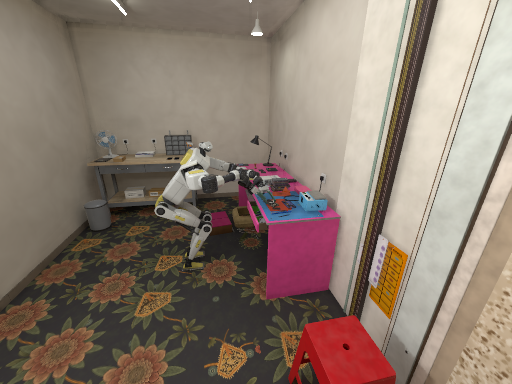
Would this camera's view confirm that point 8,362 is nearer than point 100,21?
Yes

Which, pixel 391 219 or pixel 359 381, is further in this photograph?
pixel 391 219

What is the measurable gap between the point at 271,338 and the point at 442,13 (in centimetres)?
206.3

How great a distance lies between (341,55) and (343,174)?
91.2cm

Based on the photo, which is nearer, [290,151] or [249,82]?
[290,151]

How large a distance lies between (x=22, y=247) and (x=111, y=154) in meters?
1.682

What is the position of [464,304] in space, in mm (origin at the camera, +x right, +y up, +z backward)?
(876, -473, -929)

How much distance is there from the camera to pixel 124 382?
4.395 feet

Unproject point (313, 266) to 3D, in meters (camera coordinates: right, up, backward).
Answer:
(0.497, -0.644, -1.911)

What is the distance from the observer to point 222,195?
4.152 metres

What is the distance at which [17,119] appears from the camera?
6.789 ft

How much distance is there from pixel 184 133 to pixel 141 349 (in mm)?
2983

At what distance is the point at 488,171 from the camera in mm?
814

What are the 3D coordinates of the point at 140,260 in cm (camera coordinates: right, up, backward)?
(-125.8, -74.6, -240.8)

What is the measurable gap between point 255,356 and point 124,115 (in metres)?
3.589

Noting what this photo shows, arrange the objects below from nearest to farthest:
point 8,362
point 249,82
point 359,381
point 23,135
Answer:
point 359,381, point 8,362, point 23,135, point 249,82

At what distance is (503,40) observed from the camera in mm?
752

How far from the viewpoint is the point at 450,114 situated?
0.941 m

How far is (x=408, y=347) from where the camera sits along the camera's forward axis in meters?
1.209

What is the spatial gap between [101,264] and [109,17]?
9.733ft

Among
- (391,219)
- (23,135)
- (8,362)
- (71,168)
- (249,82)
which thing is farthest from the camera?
(249,82)

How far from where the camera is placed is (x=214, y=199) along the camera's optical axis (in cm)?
404.4

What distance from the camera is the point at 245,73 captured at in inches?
138.79
